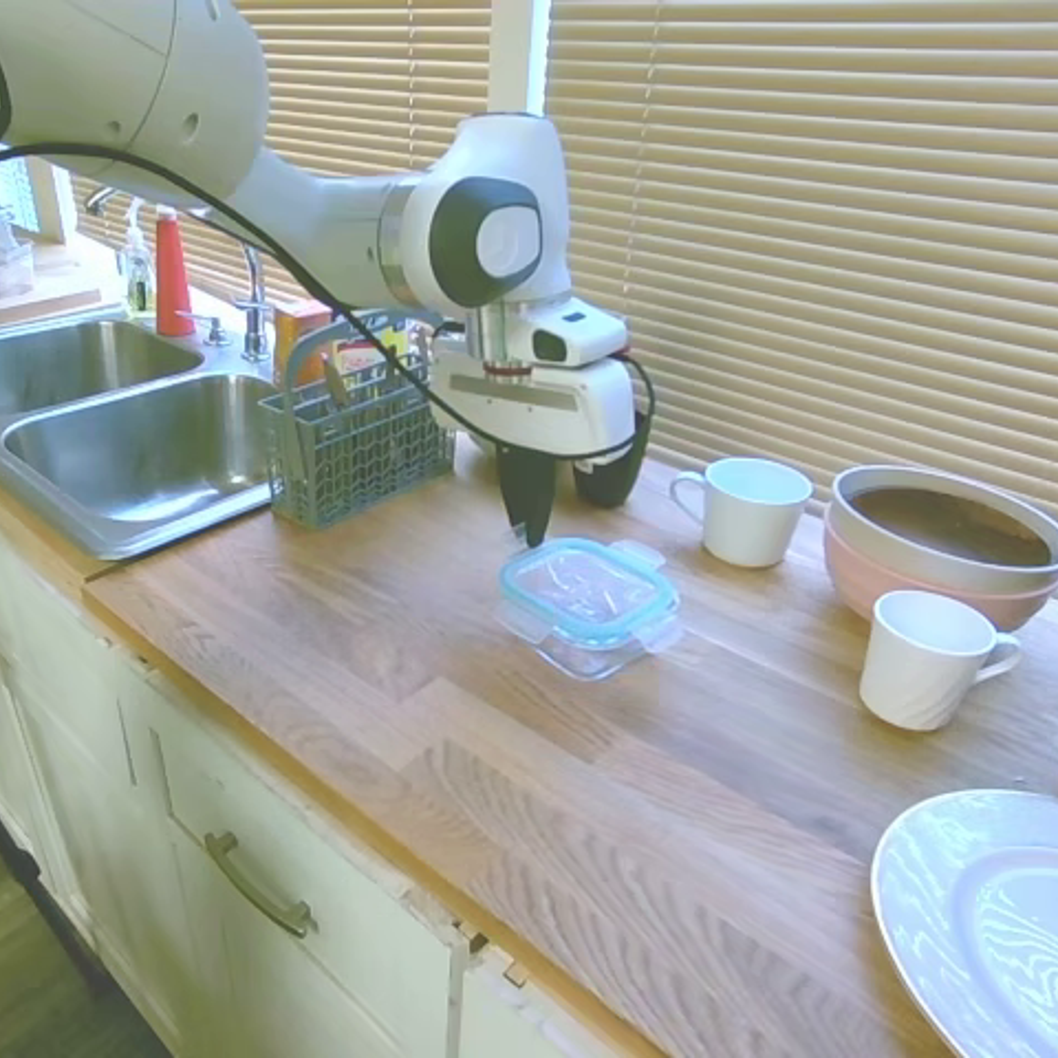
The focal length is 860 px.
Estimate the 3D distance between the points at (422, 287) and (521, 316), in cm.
10.2
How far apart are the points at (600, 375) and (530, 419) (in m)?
0.082
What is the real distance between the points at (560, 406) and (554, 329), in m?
0.065
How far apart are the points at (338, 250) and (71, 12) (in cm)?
28.1
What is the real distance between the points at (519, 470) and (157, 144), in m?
0.427
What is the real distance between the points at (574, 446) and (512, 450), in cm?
7.7
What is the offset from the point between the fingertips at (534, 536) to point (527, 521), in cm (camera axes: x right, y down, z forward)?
-0.8, -1.4, -1.8
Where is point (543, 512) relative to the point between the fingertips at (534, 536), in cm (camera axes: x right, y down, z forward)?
0.5, -2.2, -2.1
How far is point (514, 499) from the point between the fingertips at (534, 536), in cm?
4.2
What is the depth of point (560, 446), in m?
0.685
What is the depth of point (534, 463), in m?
0.724
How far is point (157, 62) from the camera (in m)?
0.368
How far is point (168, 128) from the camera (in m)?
0.388
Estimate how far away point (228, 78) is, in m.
0.394
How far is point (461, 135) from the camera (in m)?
0.600
